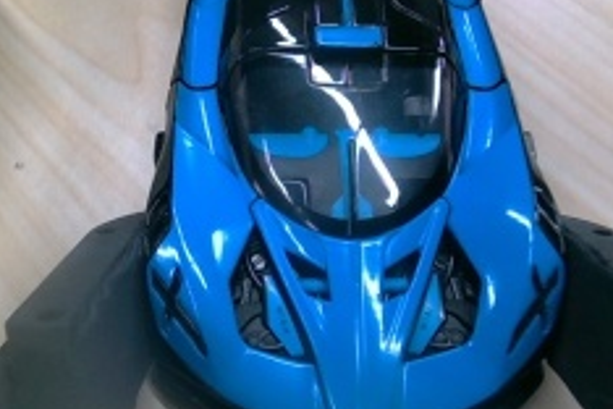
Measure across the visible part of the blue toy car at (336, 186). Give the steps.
Real size ≈ 5.8 cm
Opposite edges: (155, 186), (543, 186)
Apparent size = 543 − 155 = 388 px
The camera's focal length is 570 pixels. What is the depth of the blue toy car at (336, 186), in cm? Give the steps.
Distance from the camera = focal length × real size / apparent size = 570 × 5.8 / 388 = 8.5 cm
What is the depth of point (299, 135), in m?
0.086
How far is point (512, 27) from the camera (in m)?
0.148
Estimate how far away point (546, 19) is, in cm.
15.0
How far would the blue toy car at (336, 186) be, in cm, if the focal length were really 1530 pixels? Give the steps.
Distance from the camera = focal length × real size / apparent size = 1530 × 5.8 / 388 = 22.9 cm
